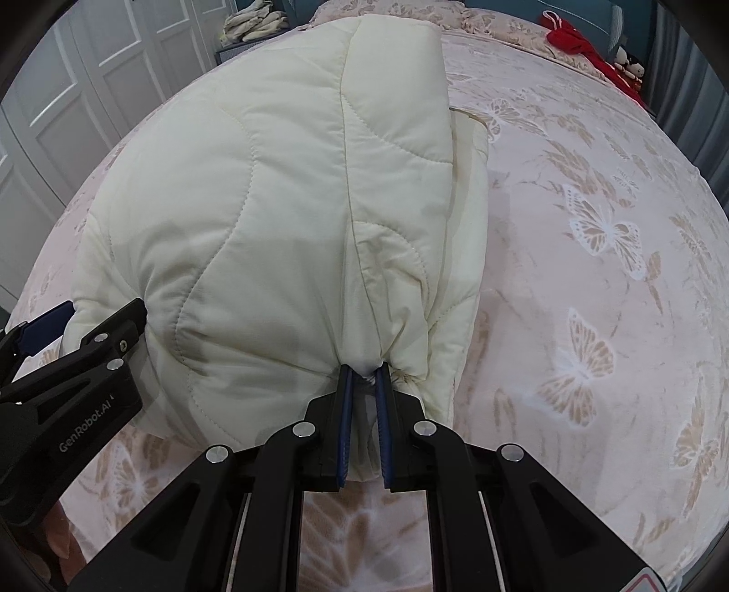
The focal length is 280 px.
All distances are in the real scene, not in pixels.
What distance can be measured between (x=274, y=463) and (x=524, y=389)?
5.29 inches

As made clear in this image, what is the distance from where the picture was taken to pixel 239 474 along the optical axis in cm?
6.2

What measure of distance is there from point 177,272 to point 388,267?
0.276 ft

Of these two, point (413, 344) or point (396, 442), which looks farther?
point (413, 344)

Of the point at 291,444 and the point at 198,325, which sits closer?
the point at 291,444

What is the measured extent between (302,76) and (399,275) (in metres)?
0.10

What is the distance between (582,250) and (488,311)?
0.377ft

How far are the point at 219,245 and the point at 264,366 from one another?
0.05 m

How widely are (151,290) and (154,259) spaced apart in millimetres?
14

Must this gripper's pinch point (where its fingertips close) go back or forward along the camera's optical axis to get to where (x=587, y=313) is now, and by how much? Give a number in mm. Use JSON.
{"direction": "forward", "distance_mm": 23}

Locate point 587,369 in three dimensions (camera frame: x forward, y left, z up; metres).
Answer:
(0.136, -0.141, -0.040)

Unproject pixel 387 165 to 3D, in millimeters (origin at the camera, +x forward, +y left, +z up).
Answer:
(100, -8, 55)

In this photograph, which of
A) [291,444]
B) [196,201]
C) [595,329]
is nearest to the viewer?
[291,444]

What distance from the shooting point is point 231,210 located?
0.09 metres

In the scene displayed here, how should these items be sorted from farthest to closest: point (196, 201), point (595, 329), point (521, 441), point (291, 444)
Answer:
point (595, 329), point (521, 441), point (196, 201), point (291, 444)

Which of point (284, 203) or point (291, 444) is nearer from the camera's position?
point (291, 444)

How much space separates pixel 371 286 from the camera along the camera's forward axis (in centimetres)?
10.4

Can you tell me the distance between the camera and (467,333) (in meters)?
0.12

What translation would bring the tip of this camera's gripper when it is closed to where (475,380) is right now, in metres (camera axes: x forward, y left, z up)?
(0.012, -0.058, -0.003)

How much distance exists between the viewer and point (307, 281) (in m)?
0.10

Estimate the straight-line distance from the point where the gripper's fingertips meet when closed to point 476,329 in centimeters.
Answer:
7.1

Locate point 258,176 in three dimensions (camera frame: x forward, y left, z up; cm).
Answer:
(9.2, 4.0, 4.9)

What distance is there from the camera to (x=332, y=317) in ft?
0.34

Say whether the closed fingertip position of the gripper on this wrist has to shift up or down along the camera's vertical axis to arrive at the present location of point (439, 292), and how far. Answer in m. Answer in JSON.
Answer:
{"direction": "up", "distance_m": 0.042}

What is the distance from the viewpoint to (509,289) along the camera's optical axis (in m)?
0.16

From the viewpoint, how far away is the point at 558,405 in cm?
12.9

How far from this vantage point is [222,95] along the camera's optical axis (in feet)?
0.31
